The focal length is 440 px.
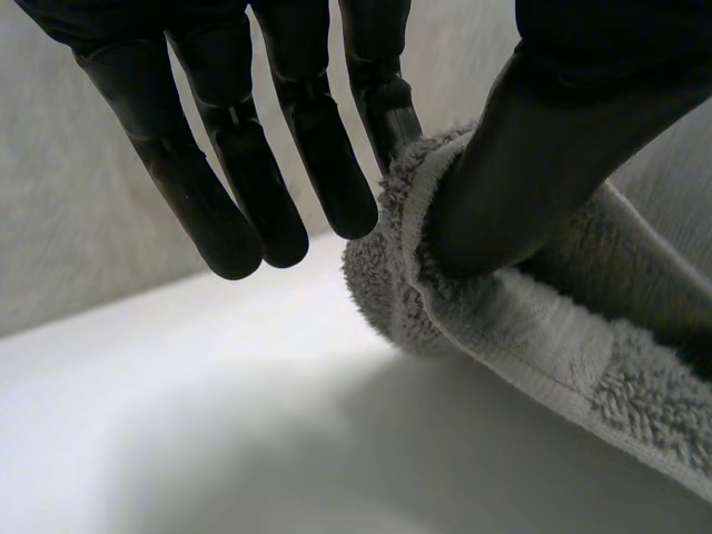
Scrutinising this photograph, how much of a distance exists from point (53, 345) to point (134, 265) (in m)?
0.132

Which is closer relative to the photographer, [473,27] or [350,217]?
[350,217]

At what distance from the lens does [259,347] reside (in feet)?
1.034

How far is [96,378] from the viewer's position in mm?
320

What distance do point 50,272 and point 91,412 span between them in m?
0.265

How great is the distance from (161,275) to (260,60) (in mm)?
301

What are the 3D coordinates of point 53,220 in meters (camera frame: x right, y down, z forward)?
(-0.322, -0.053, 0.460)

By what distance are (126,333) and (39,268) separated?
0.149m

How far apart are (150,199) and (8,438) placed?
312 millimetres

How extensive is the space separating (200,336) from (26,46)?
346 mm

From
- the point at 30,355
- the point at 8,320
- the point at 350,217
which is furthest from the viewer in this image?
the point at 8,320

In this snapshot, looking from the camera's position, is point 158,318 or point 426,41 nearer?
point 158,318

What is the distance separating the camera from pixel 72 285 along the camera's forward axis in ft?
1.569

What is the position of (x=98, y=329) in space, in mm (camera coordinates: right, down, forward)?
(-253, 58, 423)

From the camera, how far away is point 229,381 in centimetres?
27.7

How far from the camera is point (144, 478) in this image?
0.208m

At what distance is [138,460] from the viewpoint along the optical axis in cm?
22.1

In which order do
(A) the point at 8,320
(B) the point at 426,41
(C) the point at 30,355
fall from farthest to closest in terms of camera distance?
(B) the point at 426,41, (A) the point at 8,320, (C) the point at 30,355

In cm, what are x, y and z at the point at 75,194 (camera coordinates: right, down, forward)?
(-30.4, -8.3, 46.7)

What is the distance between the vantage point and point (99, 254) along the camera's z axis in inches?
19.28

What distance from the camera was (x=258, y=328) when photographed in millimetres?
346

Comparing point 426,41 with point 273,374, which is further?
point 426,41

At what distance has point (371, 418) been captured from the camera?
0.735 feet
